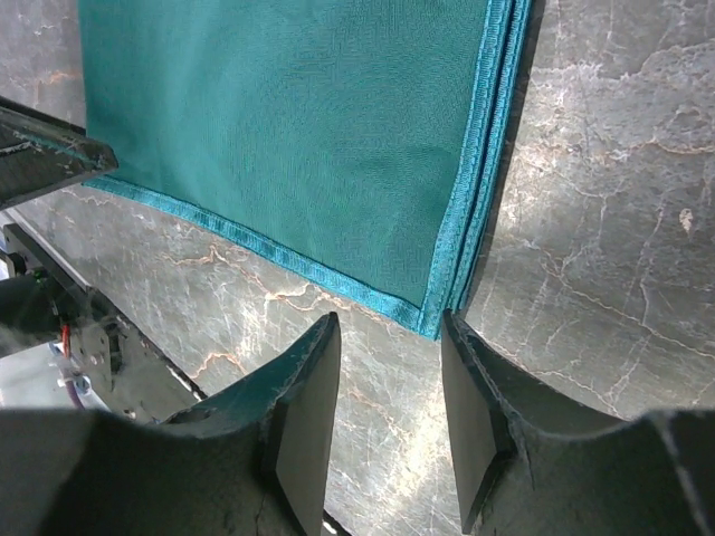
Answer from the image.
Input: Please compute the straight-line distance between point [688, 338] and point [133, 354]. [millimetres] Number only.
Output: 374
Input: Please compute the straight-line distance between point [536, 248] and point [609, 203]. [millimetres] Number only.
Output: 26
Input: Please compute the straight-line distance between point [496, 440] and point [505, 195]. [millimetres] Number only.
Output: 104
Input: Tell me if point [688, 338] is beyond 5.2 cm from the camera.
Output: yes
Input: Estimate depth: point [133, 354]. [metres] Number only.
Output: 0.39
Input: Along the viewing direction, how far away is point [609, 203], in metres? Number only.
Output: 0.13
